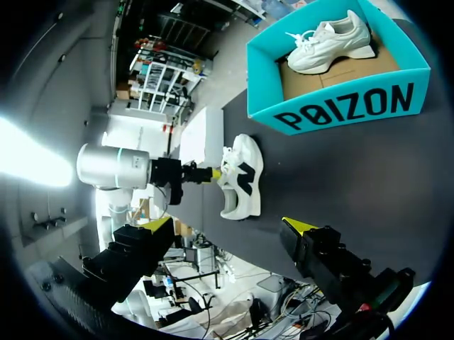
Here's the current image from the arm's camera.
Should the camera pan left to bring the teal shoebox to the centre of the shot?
no
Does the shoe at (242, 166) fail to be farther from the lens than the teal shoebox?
no
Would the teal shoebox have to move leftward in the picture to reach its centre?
yes
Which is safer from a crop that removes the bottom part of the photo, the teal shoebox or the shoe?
the teal shoebox
